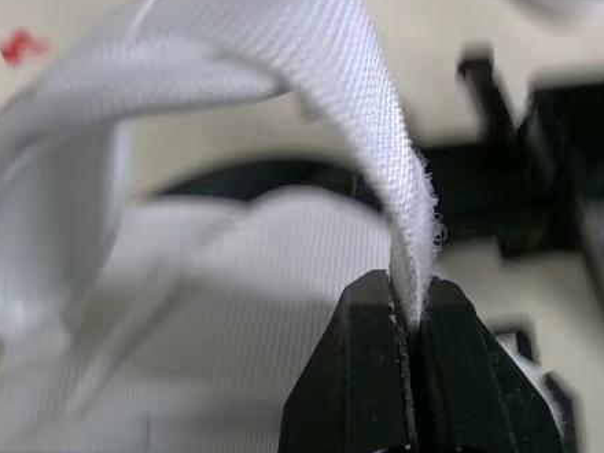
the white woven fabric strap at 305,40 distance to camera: 68 millimetres
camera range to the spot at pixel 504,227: 166 millimetres
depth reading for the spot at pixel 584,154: 142 millimetres
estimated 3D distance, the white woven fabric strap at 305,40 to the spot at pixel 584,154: 106 millimetres
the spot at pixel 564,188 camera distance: 148 millimetres
